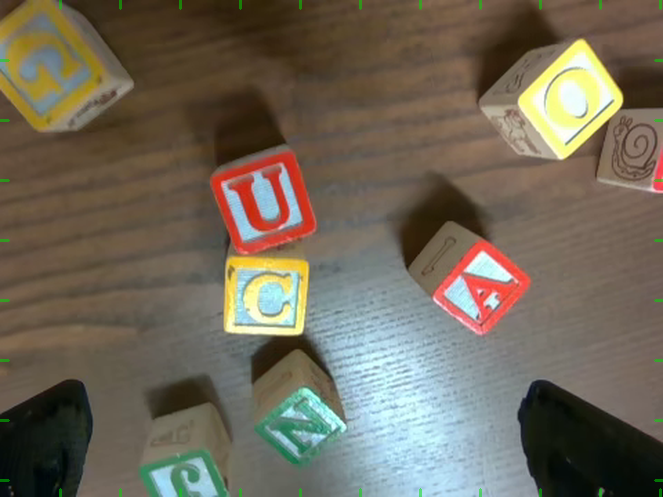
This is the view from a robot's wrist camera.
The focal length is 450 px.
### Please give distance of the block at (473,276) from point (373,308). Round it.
0.05 metres.

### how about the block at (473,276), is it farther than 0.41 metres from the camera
No.

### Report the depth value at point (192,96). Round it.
0.17 metres.

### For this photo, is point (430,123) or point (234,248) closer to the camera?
Point (234,248).

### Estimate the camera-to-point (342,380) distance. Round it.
0.21 metres.

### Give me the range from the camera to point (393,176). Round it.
0.19 metres.

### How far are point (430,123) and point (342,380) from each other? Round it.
0.12 metres.

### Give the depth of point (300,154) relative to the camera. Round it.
0.18 metres.

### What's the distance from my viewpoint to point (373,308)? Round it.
0.20 metres.

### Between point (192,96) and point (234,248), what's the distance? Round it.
0.06 metres.

